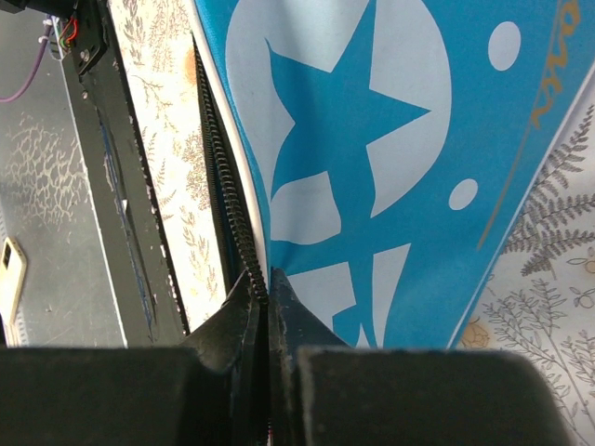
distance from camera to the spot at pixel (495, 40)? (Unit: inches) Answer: Approx. 8.9 in
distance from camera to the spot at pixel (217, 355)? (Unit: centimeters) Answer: Approx. 7.2 cm
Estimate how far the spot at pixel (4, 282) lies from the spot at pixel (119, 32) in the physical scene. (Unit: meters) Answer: Approx. 0.545 m
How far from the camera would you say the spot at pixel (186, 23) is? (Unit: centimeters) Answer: Approx. 40.1 cm
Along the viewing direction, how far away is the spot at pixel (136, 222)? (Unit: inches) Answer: Approx. 18.7 in
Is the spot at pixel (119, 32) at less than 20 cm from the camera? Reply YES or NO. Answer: NO
